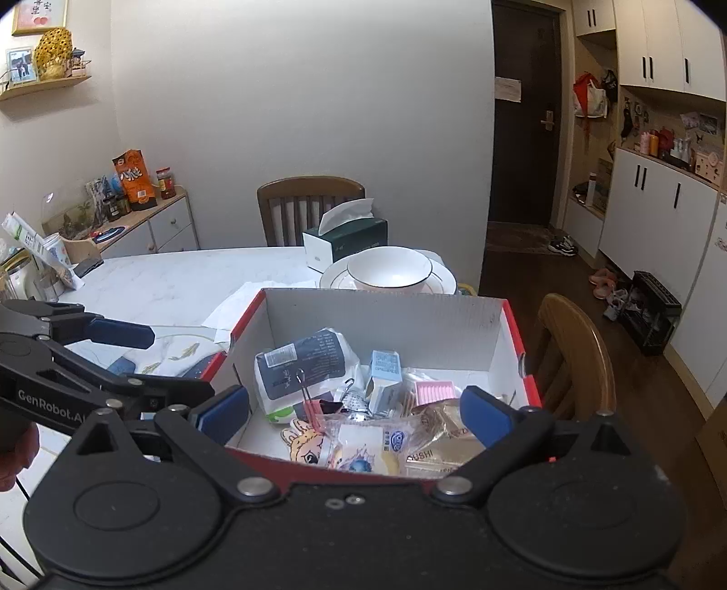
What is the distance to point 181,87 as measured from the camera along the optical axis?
103.9cm

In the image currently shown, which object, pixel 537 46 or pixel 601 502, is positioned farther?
pixel 537 46

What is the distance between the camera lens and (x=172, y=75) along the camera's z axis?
3.294 ft

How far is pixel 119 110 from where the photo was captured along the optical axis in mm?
1069

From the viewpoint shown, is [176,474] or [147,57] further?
[147,57]

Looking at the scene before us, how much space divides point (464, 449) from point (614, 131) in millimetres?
2753

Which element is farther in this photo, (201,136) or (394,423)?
(201,136)

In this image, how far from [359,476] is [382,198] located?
1.229 m

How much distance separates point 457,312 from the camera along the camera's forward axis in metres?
0.358

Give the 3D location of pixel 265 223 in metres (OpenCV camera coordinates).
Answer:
(-0.378, -0.359, 1.342)

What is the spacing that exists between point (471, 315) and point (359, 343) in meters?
0.135

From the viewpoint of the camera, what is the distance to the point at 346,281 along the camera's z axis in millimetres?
520

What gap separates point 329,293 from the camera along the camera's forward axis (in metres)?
0.373

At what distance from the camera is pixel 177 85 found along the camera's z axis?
1.031 metres

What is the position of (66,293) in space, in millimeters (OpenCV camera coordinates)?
(-777, -45, 658)

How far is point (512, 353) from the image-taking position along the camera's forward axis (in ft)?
0.961

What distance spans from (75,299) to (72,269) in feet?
0.761
